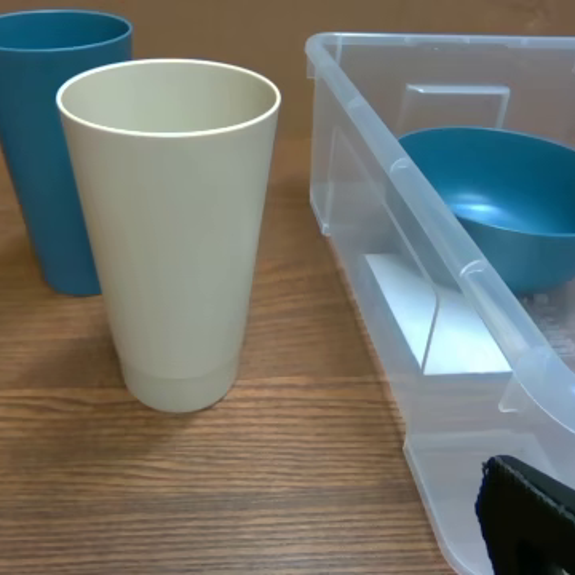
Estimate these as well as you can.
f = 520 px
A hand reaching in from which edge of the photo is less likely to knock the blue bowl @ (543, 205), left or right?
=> left
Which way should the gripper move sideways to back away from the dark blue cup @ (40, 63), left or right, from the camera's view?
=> right
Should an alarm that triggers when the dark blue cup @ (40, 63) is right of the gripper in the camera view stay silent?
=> yes
